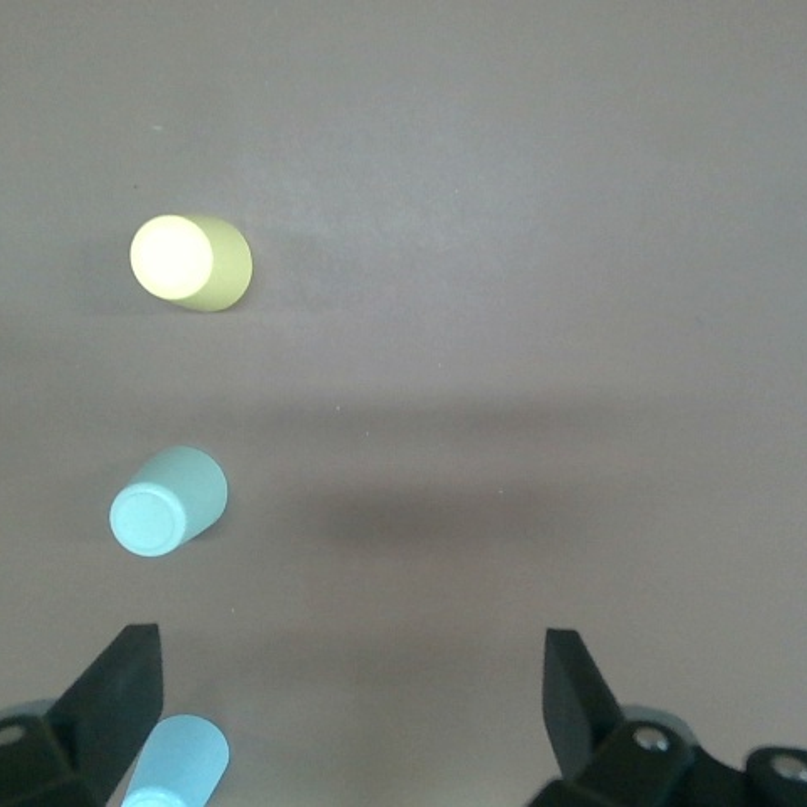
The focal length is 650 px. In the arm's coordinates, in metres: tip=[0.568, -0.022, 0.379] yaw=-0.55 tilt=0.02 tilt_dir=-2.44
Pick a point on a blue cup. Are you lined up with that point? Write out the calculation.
Blue cup: at (172, 500)
Where the gripper would land: (387, 418)
Offset right in the picture ≈ -0.154 m
Offset up in the picture ≈ -0.045 m
Picture right, in the arm's axes = (cos(yaw), sin(yaw)) = (cos(-0.55), sin(-0.55)) = (0.853, -0.523)
Picture up, in the arm's axes = (-sin(yaw), cos(yaw)) = (0.523, 0.853)
Move = offset right × picture right + offset up × picture up = -0.154 × (0.853, -0.523) + (-0.045) × (0.523, 0.853) = (-0.155, 0.042) m
New position = tip + move = (0.568, -0.022) + (-0.155, 0.042) = (0.413, 0.020) m
Distance to move = √((-0.155)² + 0.042²) = 0.161 m
Lined up (within 0.02 m)? 0.161 ≥ 0.02, so no
